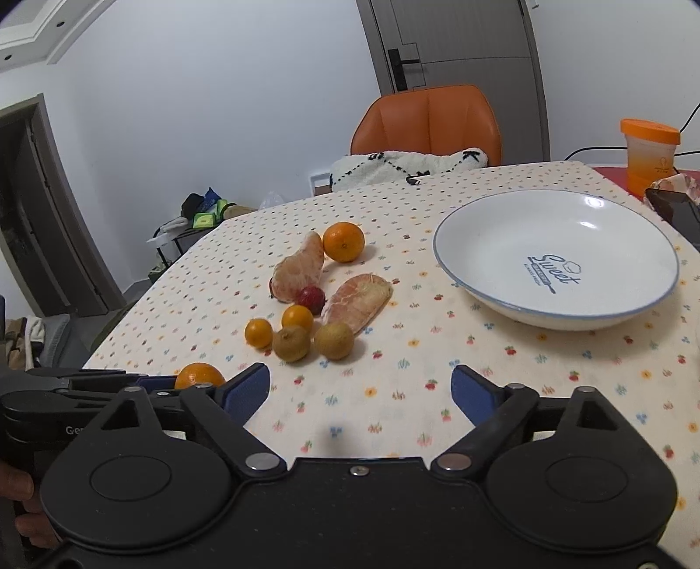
<question>Which one is physically more compact, the small brown-yellow round fruit located at <334, 340> or the orange located at <344, 240>?</question>
<answer>small brown-yellow round fruit</answer>
<question>Horizontally in the photo, is the path from the white plate located at <555, 259> to the orange located at <344, 240> to the right or to the left?</question>
<answer>left</answer>
<question>From the orange located at <344, 240> to the small brown-yellow round fruit located at <334, 340>: what is the 3D move in camera-relative left/right, up/down and forward/back? [inches] A rough figure will do. Use signs: + is right and down and forward.</question>
<answer>[+0, +3, -4]</answer>
